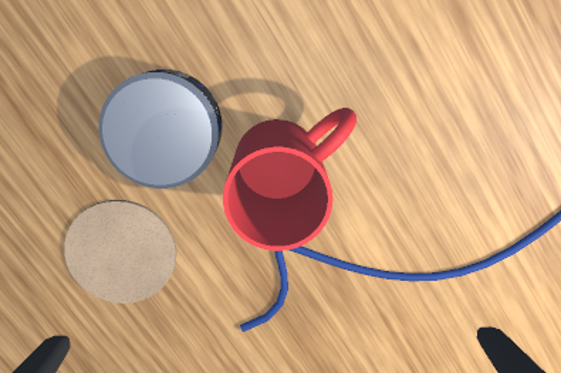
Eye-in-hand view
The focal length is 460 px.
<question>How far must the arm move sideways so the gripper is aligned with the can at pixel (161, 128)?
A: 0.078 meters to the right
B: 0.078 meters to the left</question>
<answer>B</answer>
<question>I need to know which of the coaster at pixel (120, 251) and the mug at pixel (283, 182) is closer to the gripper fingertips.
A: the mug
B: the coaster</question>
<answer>A</answer>
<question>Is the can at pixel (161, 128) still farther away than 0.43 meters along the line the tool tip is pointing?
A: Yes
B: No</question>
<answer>B</answer>
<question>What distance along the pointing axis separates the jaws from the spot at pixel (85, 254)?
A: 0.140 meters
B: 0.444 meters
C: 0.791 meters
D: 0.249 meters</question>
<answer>D</answer>
